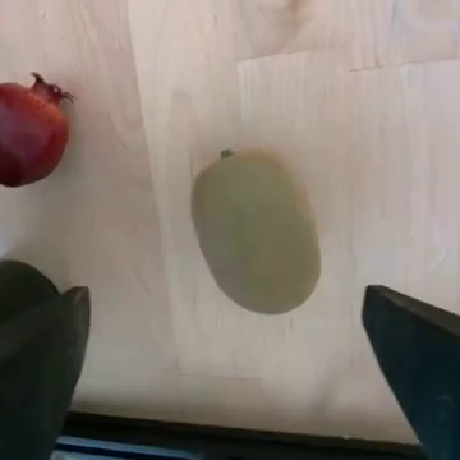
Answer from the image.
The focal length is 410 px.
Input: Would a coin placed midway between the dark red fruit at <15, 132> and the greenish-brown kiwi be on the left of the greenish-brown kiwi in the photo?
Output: yes
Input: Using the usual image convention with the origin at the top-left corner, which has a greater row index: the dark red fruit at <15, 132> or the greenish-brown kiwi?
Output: the greenish-brown kiwi
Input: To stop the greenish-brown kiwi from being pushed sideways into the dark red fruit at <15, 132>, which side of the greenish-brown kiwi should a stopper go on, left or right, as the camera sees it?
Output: left
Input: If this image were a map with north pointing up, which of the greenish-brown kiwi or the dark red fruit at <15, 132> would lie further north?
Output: the dark red fruit
